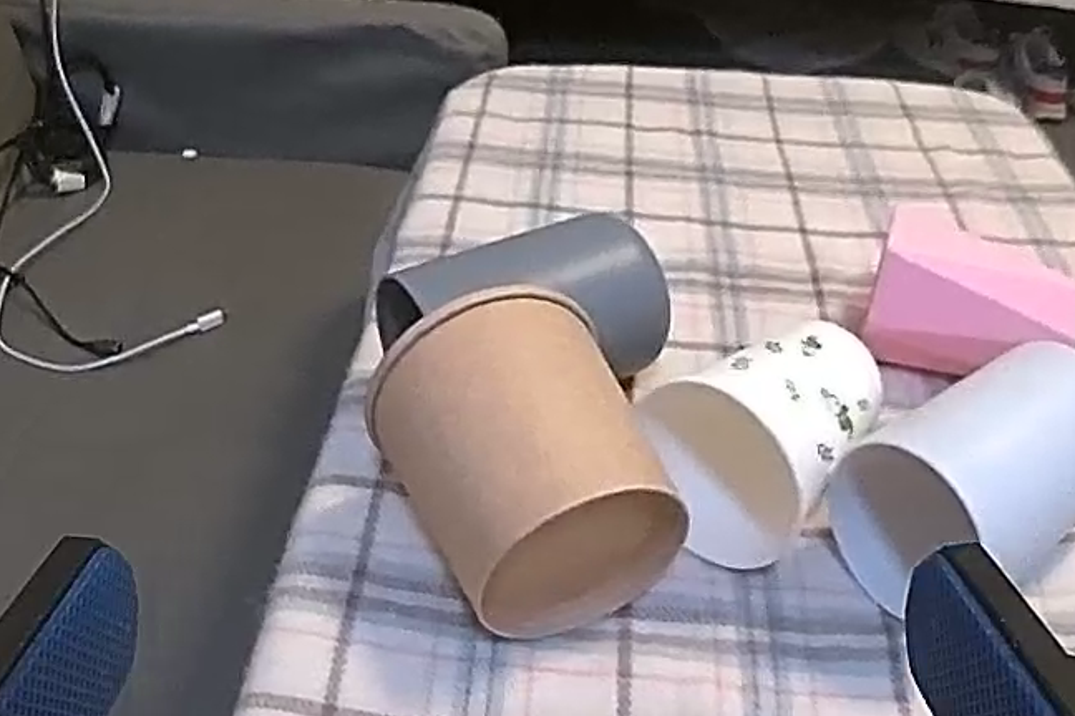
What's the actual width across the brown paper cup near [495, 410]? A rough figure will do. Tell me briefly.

Around 7 cm, I'd say.

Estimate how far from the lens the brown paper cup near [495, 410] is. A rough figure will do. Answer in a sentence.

The camera is 31 cm from the brown paper cup near [495, 410].

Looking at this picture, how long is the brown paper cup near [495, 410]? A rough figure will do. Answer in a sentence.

It measures roughly 12 cm.

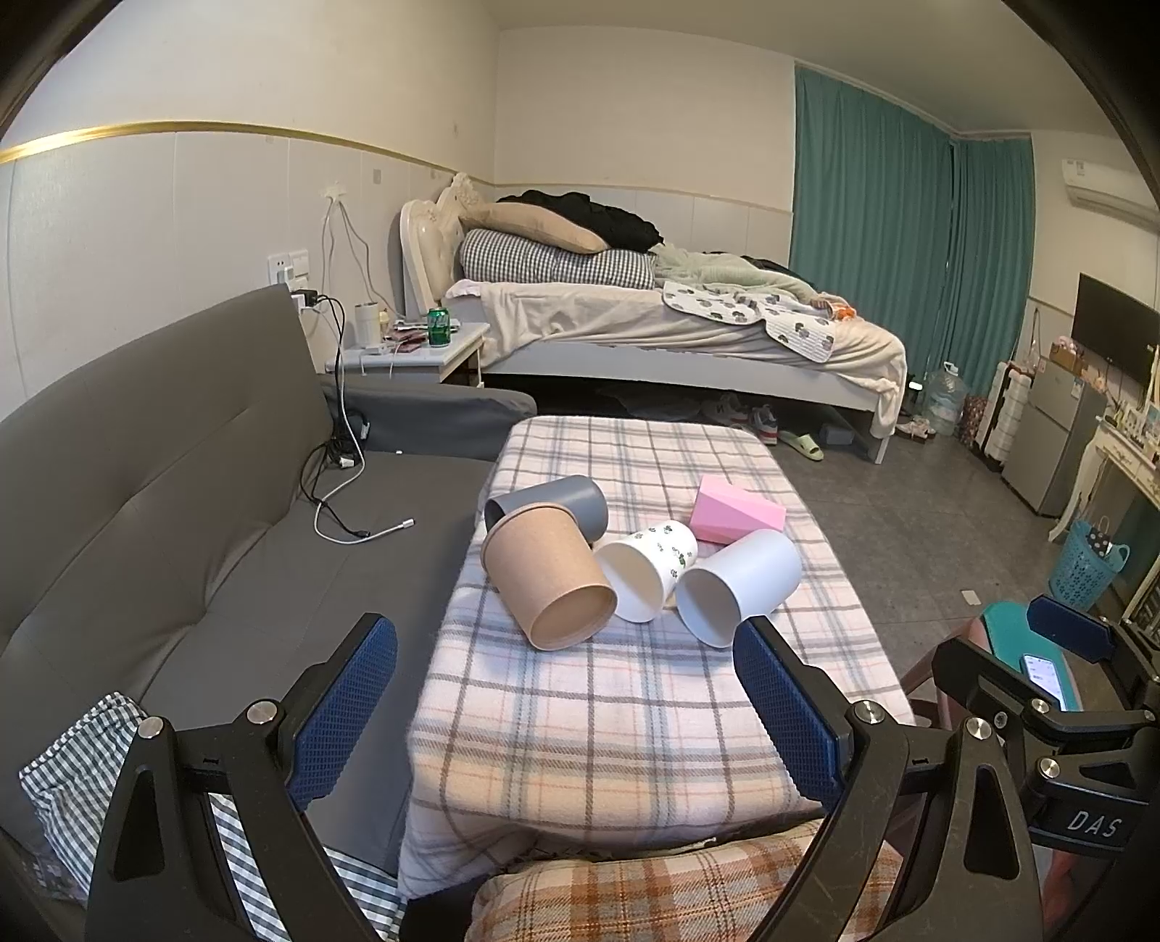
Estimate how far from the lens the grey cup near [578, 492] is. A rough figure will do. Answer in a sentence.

The camera is 42 cm from the grey cup near [578, 492].

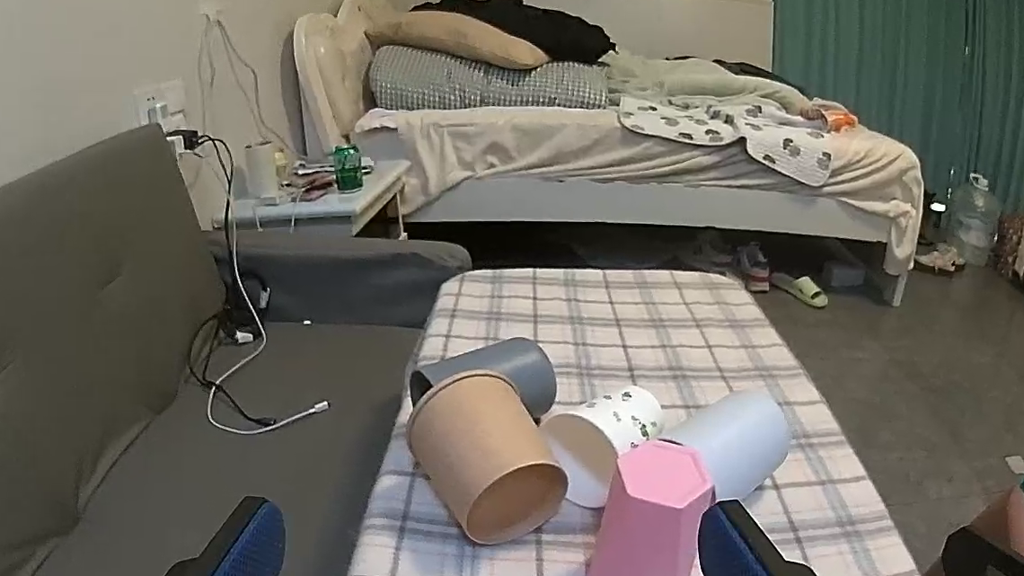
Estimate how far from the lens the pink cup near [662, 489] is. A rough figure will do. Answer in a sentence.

The camera is 26 cm from the pink cup near [662, 489].

